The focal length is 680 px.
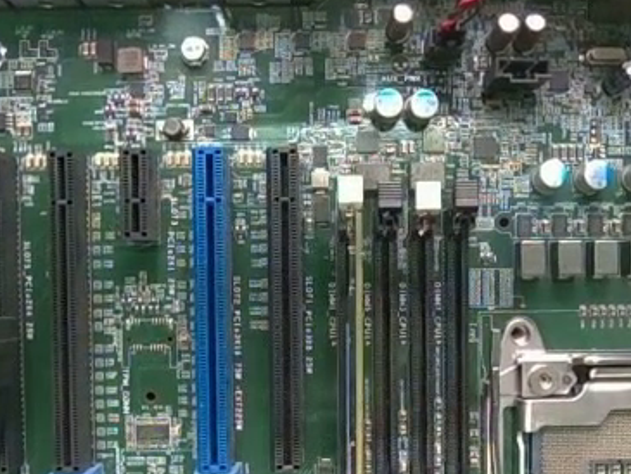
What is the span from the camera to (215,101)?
201 mm

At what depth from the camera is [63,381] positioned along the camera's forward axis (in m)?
0.190

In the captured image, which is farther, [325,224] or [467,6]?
[325,224]

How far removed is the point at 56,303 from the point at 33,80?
0.065m

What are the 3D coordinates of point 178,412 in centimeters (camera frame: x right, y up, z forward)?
(-4.0, -5.1, 19.4)

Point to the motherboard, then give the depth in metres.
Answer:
[158,346], 0.196 metres

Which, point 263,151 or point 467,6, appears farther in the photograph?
point 263,151

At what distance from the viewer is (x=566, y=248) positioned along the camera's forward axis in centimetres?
19.0

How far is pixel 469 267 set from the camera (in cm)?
19.6

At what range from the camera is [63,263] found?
192 mm

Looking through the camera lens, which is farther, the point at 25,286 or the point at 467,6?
the point at 25,286

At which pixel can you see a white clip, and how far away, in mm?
(351,192), 179 mm

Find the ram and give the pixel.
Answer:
[358,398]

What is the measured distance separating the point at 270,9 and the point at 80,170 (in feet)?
0.234

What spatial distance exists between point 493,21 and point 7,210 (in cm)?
14.9

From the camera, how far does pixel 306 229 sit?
197 mm

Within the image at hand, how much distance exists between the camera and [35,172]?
0.200 m

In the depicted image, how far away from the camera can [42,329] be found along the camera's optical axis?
0.197 metres

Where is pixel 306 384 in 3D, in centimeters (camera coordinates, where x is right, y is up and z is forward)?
(-0.2, -4.3, 19.4)

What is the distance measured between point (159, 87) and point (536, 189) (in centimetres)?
11.2
